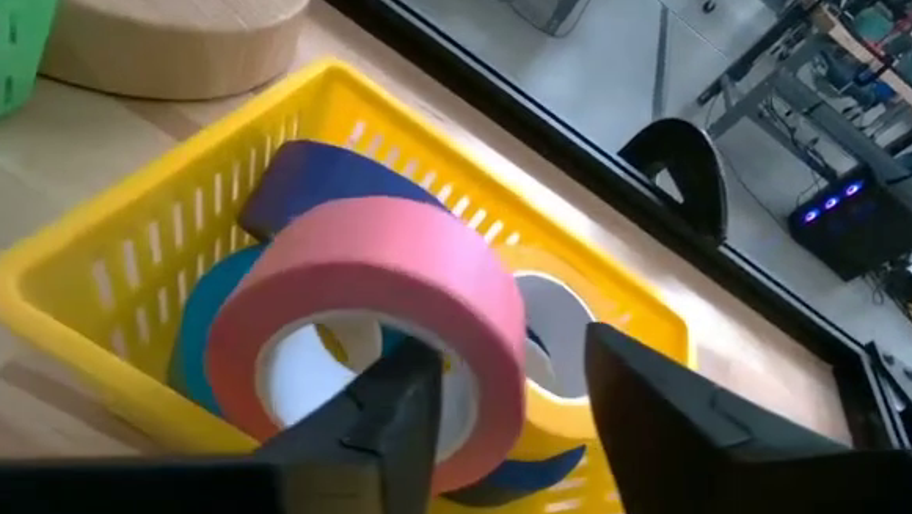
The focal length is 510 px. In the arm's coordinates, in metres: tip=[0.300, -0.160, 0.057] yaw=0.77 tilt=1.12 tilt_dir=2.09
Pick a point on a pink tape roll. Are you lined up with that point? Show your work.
Pink tape roll: pixel (379, 312)
Where the gripper would land if lowered straight down: (523, 341)
Gap right in the image ≈ -0.034 m
Gap up in the image ≈ -0.006 m (measured parallel to the ground, though from here the point appears above the landing spot)
Image right, in the arm's axes = (cos(yaw), sin(yaw)) = (cos(0.77), sin(0.77)) = (0.718, 0.696)
Image up, in the arm's axes = (-sin(yaw), cos(yaw)) = (-0.696, 0.718)
Move = gap right * image right + gap up * image up = -0.034 * (0.718, 0.696) + (-0.006) * (-0.696, 0.718) = (-0.020, -0.028) m
New position = tip + move = (0.300, -0.160) + (-0.020, -0.028) = (0.280, -0.188) m
Length of the move = sqrt((-0.020)^2 + (-0.028)^2) = 0.034 m
Lined up (within 0.02 m)? 0.034 >= 0.02, so no
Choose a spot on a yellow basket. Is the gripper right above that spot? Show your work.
Yellow basket: pixel (102, 263)
Where the gripper would land if lowered straight down: (523, 341)
Gap right in the image ≈ -0.084 m
Gap up in the image ≈ 0.009 m
Image right, in the arm's axes = (cos(yaw), sin(yaw)) = (cos(0.77), sin(0.77)) = (0.718, 0.696)
Image up, in the arm's axes = (-sin(yaw), cos(yaw)) = (-0.696, 0.718)
Move = gap right * image right + gap up * image up = -0.084 * (0.718, 0.696) + 0.009 * (-0.696, 0.718) = (-0.067, -0.052) m
New position = tip + move = (0.300, -0.160) + (-0.067, -0.052) = (0.233, -0.212) m
Length of the move = sqrt((-0.067)^2 + (-0.052)^2) = 0.085 m
Lined up (within 0.02 m)? 0.085 >= 0.02, so no
